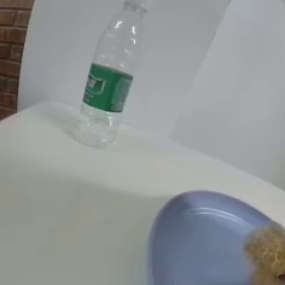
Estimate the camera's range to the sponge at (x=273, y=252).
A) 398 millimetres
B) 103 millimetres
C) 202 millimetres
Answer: B)
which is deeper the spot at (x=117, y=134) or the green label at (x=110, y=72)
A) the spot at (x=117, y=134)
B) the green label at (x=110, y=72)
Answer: A)
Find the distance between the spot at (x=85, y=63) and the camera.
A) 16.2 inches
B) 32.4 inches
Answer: A)
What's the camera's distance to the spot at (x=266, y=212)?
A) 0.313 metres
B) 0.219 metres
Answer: A)
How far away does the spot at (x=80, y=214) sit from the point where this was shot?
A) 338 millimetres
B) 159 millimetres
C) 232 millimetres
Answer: B)
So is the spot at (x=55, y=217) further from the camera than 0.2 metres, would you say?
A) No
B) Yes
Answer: A)
